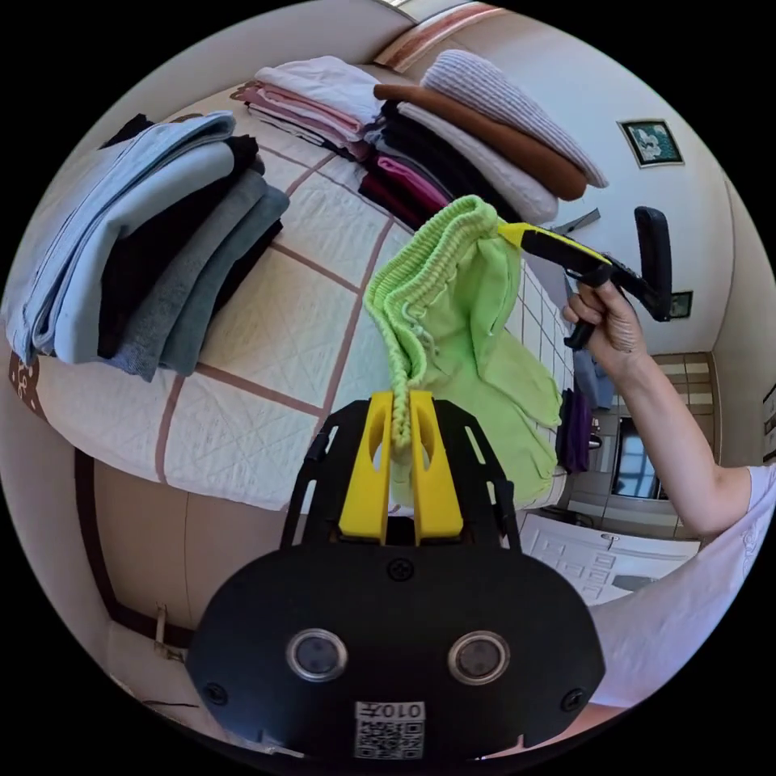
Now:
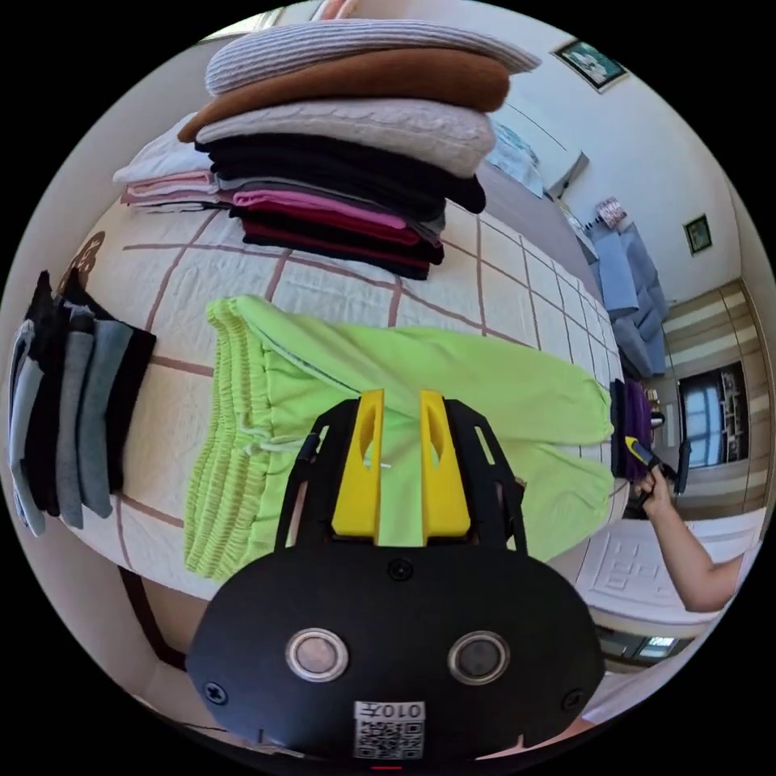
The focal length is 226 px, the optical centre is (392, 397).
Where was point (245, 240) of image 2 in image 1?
[360, 191]
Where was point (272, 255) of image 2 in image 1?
[383, 213]
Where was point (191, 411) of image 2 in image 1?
[310, 297]
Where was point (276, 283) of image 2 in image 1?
[385, 235]
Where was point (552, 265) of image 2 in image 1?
[540, 290]
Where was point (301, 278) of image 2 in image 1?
[402, 240]
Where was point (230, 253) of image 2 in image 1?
[352, 195]
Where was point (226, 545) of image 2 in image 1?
hidden
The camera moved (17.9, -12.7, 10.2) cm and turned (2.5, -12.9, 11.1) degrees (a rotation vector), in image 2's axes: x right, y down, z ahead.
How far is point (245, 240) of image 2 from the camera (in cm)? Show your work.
Match in image 1: (360, 191)
Lens distortion: too large to triangulate
Estimated depth: about 26.0 cm
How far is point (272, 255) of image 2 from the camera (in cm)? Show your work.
Match in image 1: (383, 213)
Lens distortion: too large to triangulate
Estimated depth: about 27.6 cm
